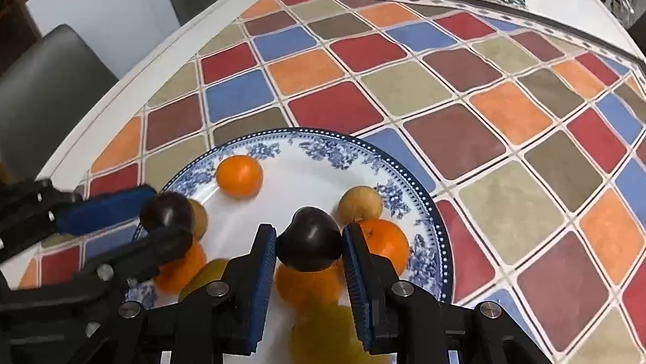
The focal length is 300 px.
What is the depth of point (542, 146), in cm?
20.0
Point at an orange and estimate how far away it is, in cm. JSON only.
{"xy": [386, 239], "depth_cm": 14.6}
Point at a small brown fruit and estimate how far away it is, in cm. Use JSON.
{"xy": [362, 202], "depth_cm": 17.3}
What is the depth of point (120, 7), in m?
0.74
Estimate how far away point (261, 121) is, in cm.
27.0
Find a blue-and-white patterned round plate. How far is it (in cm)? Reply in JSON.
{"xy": [310, 167], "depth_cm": 21.8}
